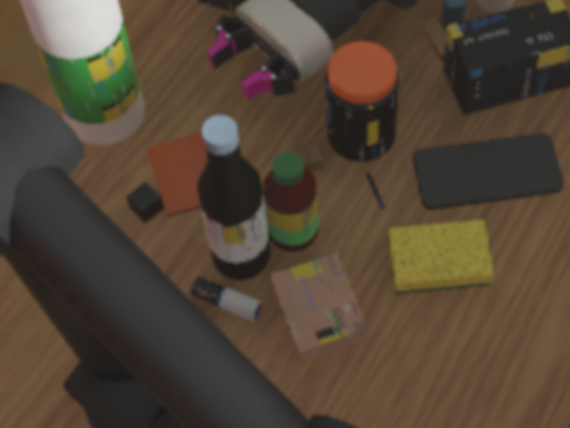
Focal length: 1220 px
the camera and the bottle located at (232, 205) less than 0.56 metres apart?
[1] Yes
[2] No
2
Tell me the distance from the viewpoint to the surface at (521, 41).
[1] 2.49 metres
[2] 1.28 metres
2
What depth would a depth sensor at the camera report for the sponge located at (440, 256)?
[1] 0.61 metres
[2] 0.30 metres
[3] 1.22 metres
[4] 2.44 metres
3
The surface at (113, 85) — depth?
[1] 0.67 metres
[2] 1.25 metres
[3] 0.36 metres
2
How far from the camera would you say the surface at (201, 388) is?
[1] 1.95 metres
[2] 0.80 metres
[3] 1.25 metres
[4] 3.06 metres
2
